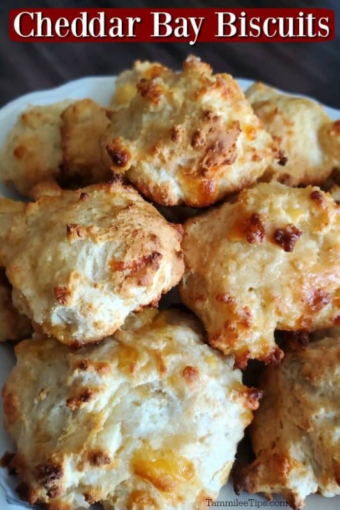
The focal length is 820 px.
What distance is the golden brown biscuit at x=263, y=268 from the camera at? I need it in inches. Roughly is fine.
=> 12 inches
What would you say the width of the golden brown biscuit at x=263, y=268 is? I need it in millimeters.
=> 68 millimeters
